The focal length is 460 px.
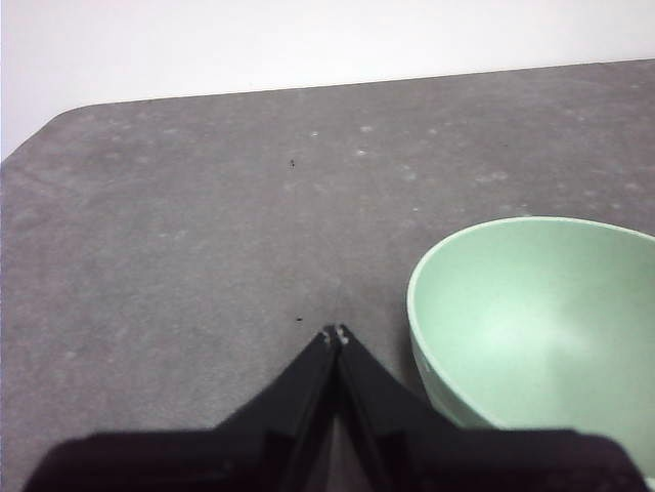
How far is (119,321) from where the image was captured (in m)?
0.316

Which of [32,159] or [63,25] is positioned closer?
[32,159]

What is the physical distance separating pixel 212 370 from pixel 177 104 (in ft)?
1.828

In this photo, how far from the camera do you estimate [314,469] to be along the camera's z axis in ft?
0.311

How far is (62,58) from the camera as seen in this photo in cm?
69.3

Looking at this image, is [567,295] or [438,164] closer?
[567,295]

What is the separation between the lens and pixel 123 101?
740 mm

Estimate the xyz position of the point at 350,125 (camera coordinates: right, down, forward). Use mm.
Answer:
(19, -157, 602)

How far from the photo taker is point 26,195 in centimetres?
48.2

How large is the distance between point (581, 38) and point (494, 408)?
744 millimetres

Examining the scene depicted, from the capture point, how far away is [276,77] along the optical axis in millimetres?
746

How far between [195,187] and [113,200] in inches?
3.14

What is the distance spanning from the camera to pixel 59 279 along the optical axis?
35.8cm

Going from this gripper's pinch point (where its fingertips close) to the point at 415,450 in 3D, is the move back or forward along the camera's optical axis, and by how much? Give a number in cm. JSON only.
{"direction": "back", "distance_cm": 7.9}

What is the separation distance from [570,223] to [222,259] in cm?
24.7

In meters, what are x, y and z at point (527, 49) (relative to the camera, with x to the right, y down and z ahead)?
(0.314, -0.323, 0.765)

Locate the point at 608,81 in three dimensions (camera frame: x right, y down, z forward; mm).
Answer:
(405, -246, 693)

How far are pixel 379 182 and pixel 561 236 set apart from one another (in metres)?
0.231

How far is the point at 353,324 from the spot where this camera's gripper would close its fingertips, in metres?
0.172

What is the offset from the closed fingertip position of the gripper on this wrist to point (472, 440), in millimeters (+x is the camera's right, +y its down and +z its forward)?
(16, -4, -77)

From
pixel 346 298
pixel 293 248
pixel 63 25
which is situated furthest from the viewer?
pixel 63 25

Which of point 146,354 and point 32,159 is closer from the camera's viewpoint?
point 146,354

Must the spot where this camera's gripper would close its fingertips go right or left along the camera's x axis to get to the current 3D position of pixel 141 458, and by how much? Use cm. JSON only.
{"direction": "left", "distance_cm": 2.2}

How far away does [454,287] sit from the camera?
0.251 metres

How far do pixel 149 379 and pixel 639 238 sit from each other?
27.9cm

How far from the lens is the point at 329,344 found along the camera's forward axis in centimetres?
11.5

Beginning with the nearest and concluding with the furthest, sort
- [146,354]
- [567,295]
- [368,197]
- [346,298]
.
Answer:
[567,295]
[146,354]
[346,298]
[368,197]
